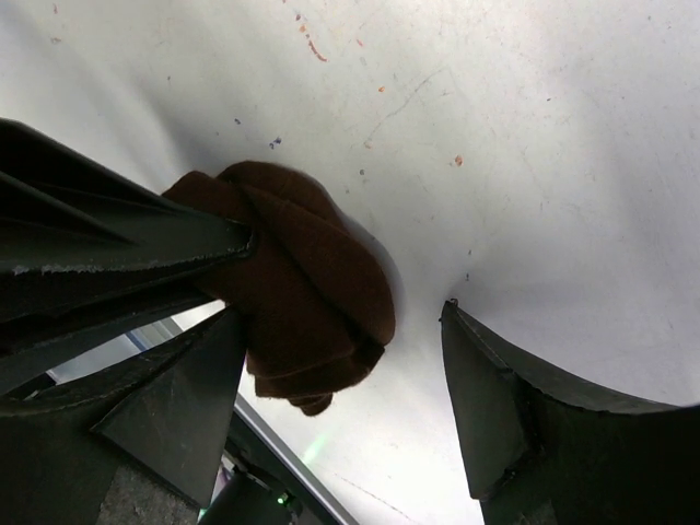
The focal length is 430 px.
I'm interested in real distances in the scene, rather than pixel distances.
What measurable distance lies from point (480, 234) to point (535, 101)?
0.133 feet

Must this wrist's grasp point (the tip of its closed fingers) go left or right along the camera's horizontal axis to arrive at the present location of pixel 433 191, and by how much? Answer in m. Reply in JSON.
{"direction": "right", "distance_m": 0.027}

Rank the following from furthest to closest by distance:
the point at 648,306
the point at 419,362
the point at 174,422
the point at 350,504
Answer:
the point at 350,504 > the point at 419,362 > the point at 648,306 > the point at 174,422

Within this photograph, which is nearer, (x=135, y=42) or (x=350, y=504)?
(x=135, y=42)

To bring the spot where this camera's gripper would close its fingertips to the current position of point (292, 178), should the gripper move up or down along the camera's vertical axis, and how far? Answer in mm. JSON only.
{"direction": "up", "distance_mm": 46}

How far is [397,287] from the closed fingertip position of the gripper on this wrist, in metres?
0.02

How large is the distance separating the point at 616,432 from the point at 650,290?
3.05 inches

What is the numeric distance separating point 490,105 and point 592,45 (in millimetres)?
24

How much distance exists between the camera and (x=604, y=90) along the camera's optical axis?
0.290ft

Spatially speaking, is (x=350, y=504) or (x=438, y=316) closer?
(x=438, y=316)

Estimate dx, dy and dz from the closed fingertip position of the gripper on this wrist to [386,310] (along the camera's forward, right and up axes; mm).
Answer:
(2, 15, 1)

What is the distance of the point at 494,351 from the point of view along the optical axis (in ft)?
0.33

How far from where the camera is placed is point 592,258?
0.11m

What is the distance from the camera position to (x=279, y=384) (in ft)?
0.50

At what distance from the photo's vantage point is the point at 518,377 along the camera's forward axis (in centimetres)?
8.3

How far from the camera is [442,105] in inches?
4.24

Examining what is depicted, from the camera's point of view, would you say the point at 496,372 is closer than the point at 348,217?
Yes

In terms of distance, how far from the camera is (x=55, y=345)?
10.9cm

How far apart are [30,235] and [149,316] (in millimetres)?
37

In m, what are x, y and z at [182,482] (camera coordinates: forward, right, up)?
(0.094, -0.039, -0.049)

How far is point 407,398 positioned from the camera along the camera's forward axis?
197mm

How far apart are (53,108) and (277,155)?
0.445 feet

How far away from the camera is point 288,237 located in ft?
0.47

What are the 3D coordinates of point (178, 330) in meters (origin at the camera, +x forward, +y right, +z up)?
(0.294, -0.124, -0.049)

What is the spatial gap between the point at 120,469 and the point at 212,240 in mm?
81

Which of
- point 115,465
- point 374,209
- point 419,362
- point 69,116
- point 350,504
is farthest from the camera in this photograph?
point 350,504

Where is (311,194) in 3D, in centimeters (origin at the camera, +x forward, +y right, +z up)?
(14.5, -1.6, 2.2)
